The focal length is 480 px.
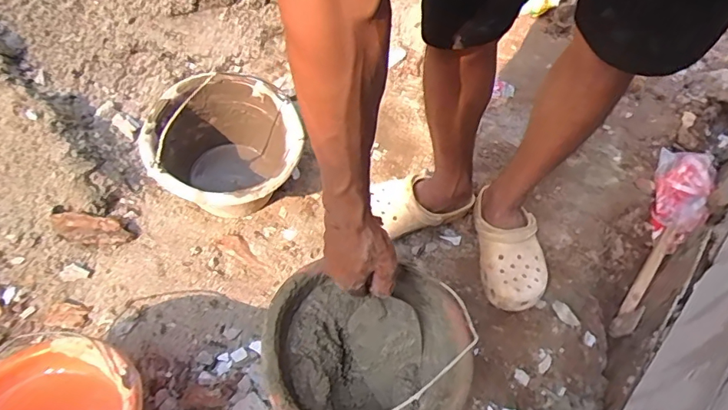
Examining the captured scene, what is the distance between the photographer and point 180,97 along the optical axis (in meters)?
0.79

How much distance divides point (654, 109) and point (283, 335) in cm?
101.4

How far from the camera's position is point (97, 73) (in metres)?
0.92

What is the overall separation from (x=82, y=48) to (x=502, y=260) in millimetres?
867

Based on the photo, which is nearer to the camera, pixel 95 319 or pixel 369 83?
pixel 369 83

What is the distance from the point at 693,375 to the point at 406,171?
57.3 cm

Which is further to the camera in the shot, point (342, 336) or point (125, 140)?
point (125, 140)

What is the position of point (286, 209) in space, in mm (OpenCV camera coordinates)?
(-142, 9, 878)

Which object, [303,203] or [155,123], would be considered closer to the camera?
[155,123]

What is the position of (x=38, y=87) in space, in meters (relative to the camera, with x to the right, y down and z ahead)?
(-0.592, -0.214, 0.870)

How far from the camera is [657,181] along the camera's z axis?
3.269ft

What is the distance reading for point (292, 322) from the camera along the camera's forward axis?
596 mm

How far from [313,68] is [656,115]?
102.0cm

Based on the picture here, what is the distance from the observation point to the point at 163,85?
3.155 ft

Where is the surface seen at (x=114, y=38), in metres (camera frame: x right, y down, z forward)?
(-0.482, -0.321, 0.922)

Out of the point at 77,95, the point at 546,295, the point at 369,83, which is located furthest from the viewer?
the point at 77,95

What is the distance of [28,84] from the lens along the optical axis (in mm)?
870

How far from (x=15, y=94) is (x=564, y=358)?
3.270ft

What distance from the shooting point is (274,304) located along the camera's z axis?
590 millimetres

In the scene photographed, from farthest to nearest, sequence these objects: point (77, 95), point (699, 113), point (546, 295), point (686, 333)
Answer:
point (699, 113)
point (77, 95)
point (546, 295)
point (686, 333)

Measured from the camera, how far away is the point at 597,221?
934 millimetres

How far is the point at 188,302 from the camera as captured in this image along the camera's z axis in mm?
759

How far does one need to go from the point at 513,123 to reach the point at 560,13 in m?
0.37
